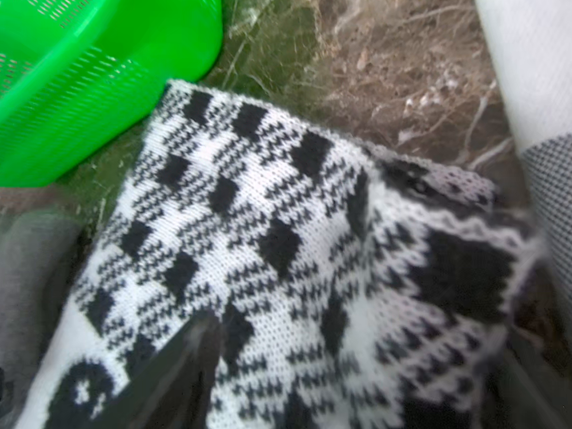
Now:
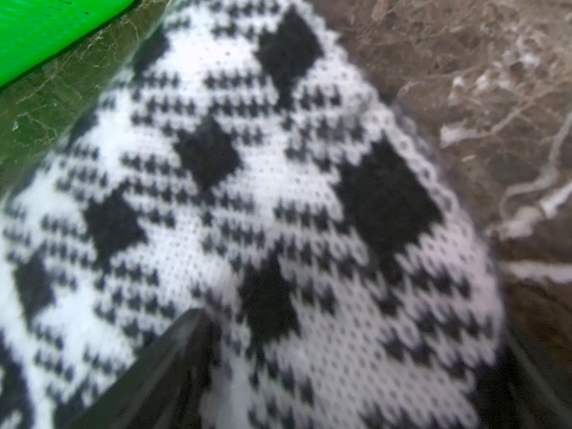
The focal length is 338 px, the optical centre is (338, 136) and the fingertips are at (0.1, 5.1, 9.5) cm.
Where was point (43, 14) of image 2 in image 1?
[152, 82]
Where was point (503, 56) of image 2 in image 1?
[436, 83]
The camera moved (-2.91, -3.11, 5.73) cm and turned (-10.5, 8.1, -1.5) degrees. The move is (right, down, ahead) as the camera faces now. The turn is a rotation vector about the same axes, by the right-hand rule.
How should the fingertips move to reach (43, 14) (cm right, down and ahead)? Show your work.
In image 1: (152, 82)
Lens distortion: small
Without the rotation = (152, 82) rotated by (10.5, -8.1, 1.5) degrees = (74, 0)
Parallax in x = 74 - 43 = 31 px
Pixels from centre = 74 - 338 = -264 px
Depth = (focal length * move right - pixels from centre * move ahead) / parallax = (338 * (-2.91) - (-264) * 5.73) / 31 = (-983.58 - (-1512.72)) / 31 = 529.14 / 31 = 17.1 cm
Right of the camera ~ -15.0 cm
Down from the camera ~ -5.7 cm
From the fingertips = (right, down, depth) - fingertips = (-15.0, -5.7, 17.1) - (0.1, 5.1, 9.5) = (-15.1, -10.8, 7.6) cm
Is that point where the fingertips would close? no
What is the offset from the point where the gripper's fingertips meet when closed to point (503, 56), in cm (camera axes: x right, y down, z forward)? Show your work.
In image 1: (436, 83)
Lens distortion: small
Without the rotation = (436, 83) rotated by (10.5, -8.1, 1.5) degrees = (391, 22)
Parallax in x = 391 - 503 = -112 px
Pixels from centre = 391 - 338 = 53 px
Depth = (focal length * move right - pixels from centre * move ahead) / parallax = (338 * (-2.91) - 53 * 5.73) / (-112) = (-983.58 - 303.69) / (-112) = -1287.27 / (-112) = 11.5 cm
Right of the camera ~ 5.6 cm
Down from the camera ~ -2.5 cm
From the fingertips = (right, down, depth) - fingertips = (5.6, -2.5, 11.5) - (0.1, 5.1, 9.5) = (5.5, -7.6, 2.0) cm
Is that point where the fingertips would close? no
